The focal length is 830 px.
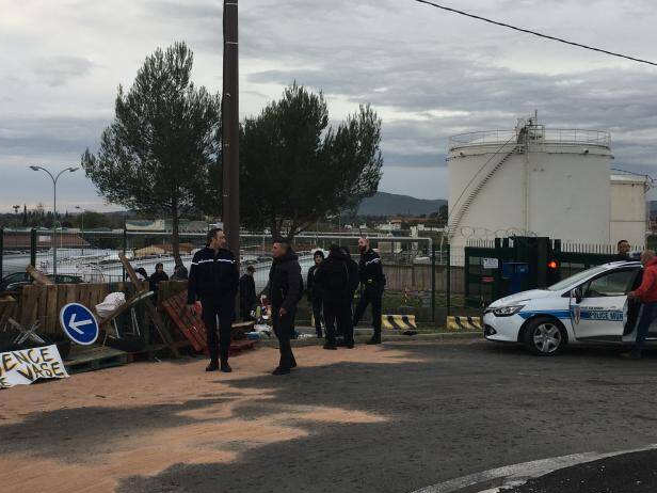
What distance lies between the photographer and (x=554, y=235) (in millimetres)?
40954

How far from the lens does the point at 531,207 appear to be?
40701 mm

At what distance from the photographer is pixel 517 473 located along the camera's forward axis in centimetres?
623

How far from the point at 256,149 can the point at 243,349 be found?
24.7m

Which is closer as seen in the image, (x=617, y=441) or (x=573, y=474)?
(x=573, y=474)

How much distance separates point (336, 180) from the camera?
1523 inches

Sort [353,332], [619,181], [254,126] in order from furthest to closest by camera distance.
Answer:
[619,181] > [254,126] > [353,332]

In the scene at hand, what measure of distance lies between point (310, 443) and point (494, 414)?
6.97 feet

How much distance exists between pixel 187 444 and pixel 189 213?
29.9 m

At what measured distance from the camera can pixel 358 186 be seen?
130 ft

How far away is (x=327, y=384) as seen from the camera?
10.1m

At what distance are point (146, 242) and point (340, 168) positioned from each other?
14.0m

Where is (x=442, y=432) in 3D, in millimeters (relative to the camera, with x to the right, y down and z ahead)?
(1015, 1666, 7585)

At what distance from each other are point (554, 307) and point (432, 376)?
3.08 metres

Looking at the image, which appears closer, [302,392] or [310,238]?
[302,392]

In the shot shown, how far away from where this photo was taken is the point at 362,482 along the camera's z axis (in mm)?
6064

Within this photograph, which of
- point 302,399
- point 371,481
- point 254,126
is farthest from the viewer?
point 254,126

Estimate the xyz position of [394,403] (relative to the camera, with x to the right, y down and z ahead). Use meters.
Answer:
(0.69, 1.65, 8.88)

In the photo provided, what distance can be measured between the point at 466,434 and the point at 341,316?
6145 mm

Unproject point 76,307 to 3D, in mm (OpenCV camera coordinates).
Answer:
(-3402, 827, 11137)

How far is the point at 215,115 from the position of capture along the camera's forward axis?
3499cm

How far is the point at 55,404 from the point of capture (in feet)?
28.6

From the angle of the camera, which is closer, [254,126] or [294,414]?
[294,414]
